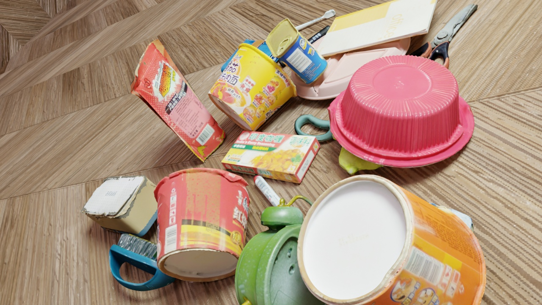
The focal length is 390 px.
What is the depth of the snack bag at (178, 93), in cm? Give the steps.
Edges: (140, 58), (209, 155)
True size across the view ≈ 21.5 cm
Size in the image = √((209 - 140)² + (155 - 58)²) = 119 px
Depth = focal length × true size / size in the image = 390 × 21.5 / 119 = 70.5 cm
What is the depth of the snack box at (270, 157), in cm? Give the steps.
Edges: (231, 147), (312, 161)
True size across the view ≈ 13.5 cm
Size in the image = √((312 - 231)² + (161 - 147)²) = 82 px
Depth = focal length × true size / size in the image = 390 × 13.5 / 82 = 64.2 cm
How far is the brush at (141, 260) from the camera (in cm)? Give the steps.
Edges: (114, 278), (174, 278)
True size across the view ≈ 8.9 cm
Size in the image = 174 - 114 = 60 px
Depth = focal length × true size / size in the image = 390 × 8.9 / 60 = 57.9 cm
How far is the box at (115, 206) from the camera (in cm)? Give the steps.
Edges: (82, 209), (157, 209)
True size across the view ≈ 12.9 cm
Size in the image = 157 - 82 = 75 px
Depth = focal length × true size / size in the image = 390 × 12.9 / 75 = 67.1 cm
